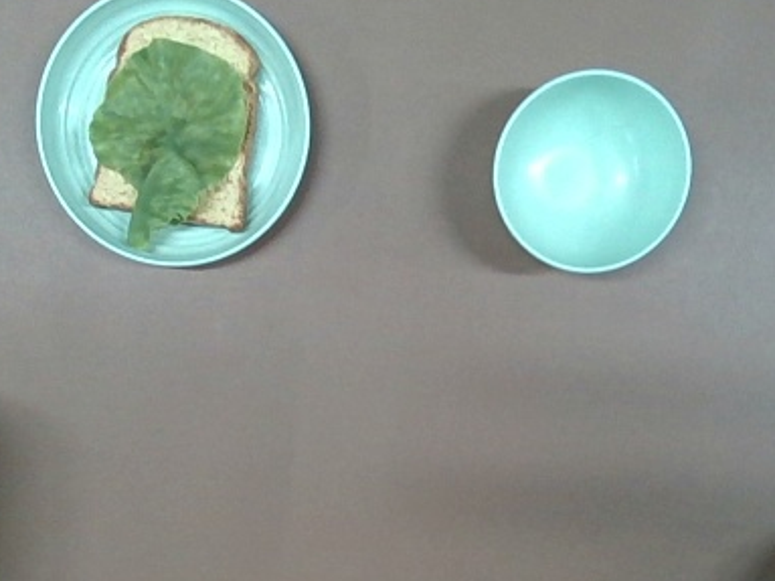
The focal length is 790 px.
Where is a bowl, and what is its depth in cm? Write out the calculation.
Position in the image: (593, 148)
Opposite edges: (592, 69), (592, 272)
Size in pixels = 272 − 69 = 203 px
Actual size ≈ 13.7 cm
Distance = focal length × actual size ÷ size in pixels = 790 × 13.7 ÷ 203 = 53.3 cm
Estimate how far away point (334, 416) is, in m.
0.620
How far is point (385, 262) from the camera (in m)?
0.601
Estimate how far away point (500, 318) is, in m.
0.606
